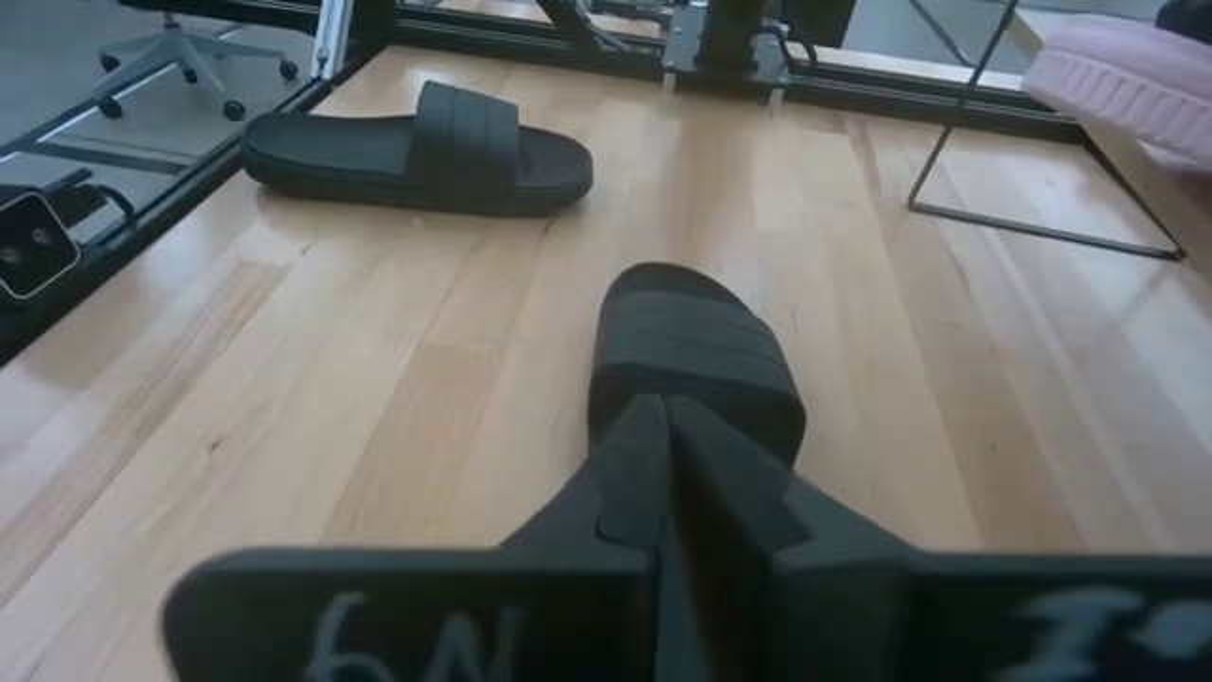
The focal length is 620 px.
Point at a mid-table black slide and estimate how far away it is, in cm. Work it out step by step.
Pixel: (451, 160)
Opposite edges: (247, 129), (590, 160)
Span in the image = √((590 − 247)² + (160 − 129)²) = 344 px
Actual span ≈ 23.2 cm
Depth = focal length × actual span / span in the image = 620 × 23.2 / 344 = 41.8 cm
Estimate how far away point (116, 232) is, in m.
0.362
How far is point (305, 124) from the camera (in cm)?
42.9
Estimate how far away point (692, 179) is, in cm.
48.5
